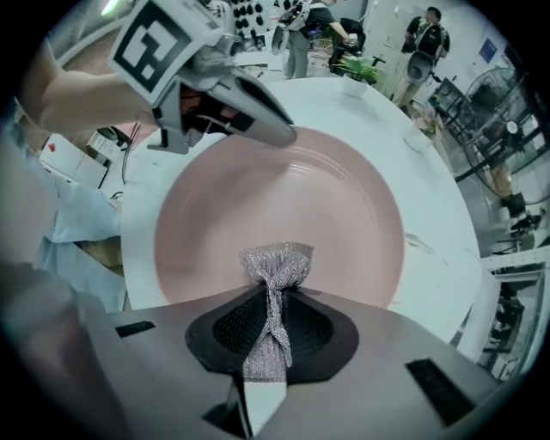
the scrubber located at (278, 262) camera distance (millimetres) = 113
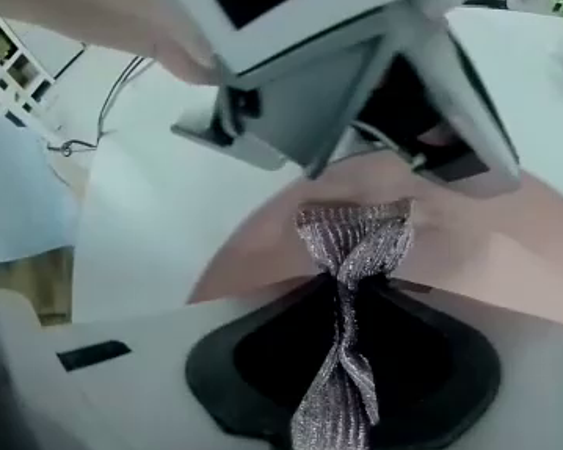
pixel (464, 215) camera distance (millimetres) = 112
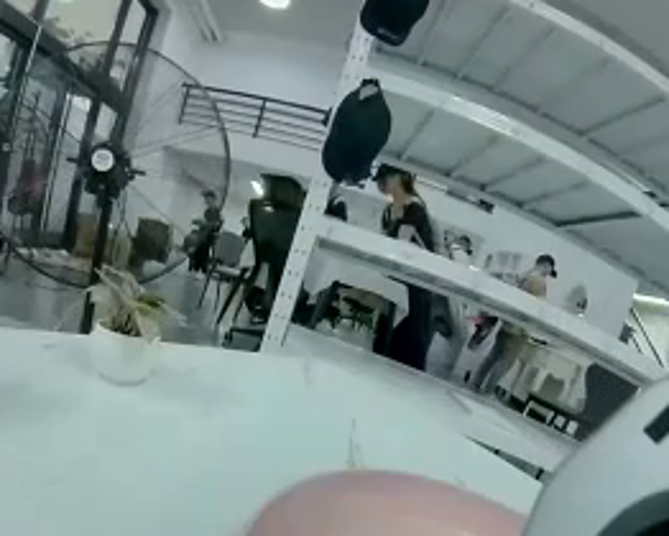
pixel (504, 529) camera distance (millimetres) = 191
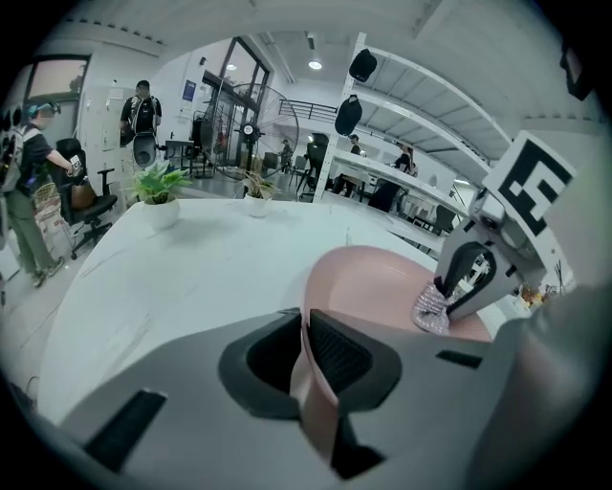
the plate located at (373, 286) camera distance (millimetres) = 174
